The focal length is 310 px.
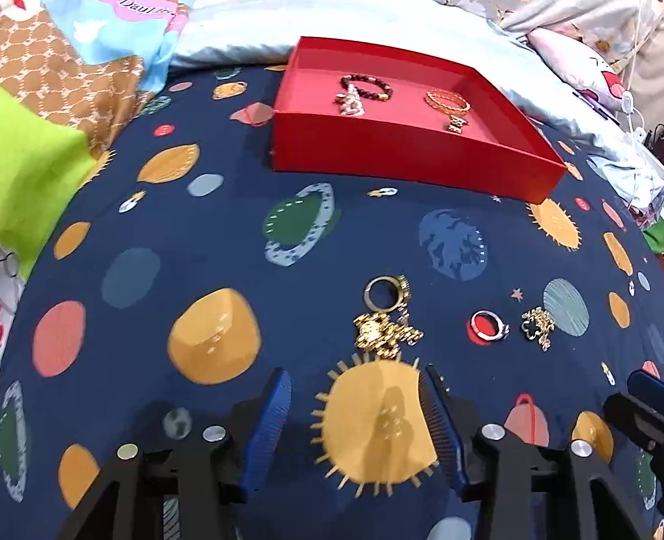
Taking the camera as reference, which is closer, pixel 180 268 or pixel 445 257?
pixel 180 268

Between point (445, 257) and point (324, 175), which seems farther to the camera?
point (324, 175)

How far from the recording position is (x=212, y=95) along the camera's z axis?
0.293 meters

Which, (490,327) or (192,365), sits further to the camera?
(490,327)

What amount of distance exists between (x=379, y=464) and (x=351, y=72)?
0.416 meters

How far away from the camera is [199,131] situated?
245 mm

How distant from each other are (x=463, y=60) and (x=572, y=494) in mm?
564

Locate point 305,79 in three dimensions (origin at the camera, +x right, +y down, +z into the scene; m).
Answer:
(-0.035, -0.230, 0.323)

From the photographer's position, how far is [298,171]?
0.216m

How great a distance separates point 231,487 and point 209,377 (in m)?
0.078

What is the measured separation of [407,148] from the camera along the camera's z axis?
0.651 feet

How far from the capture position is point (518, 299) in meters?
0.178

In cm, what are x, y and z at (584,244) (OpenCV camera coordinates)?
(23.8, -2.9, 22.3)

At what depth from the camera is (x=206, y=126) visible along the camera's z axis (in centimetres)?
25.0

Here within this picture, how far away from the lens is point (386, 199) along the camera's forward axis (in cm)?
20.7

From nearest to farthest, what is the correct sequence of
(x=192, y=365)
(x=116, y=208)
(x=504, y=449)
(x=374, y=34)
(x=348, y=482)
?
1. (x=504, y=449)
2. (x=348, y=482)
3. (x=192, y=365)
4. (x=116, y=208)
5. (x=374, y=34)

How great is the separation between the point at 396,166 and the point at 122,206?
0.201 m

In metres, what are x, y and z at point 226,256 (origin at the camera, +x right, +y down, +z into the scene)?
(-0.060, -0.008, 0.170)

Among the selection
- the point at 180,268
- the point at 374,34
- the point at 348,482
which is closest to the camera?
the point at 348,482

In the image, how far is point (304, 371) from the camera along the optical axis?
14.0 centimetres

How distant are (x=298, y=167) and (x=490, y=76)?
39.2 cm

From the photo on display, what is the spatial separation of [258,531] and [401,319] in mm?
127

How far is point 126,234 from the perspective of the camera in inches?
6.80
